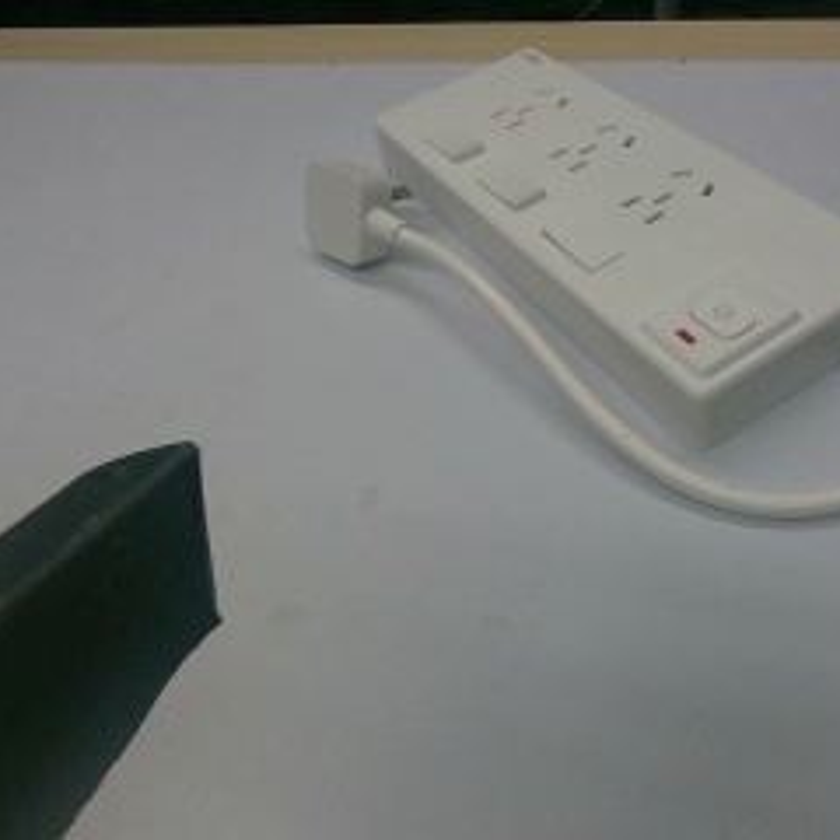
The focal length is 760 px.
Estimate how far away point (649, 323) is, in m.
0.22
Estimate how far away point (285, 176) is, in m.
0.36
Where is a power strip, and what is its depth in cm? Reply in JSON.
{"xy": [701, 278], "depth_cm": 23.2}
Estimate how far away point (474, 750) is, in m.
0.18
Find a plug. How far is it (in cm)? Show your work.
Pixel: (351, 194)
Opposite edges: (335, 255), (361, 168)
Apparent size = √((361 - 335)² + (255 - 168)²) = 91 px
True size ≈ 3.6 cm
Distance = focal length × true size / apparent size = 760 × 3.6 / 91 = 30.1 cm
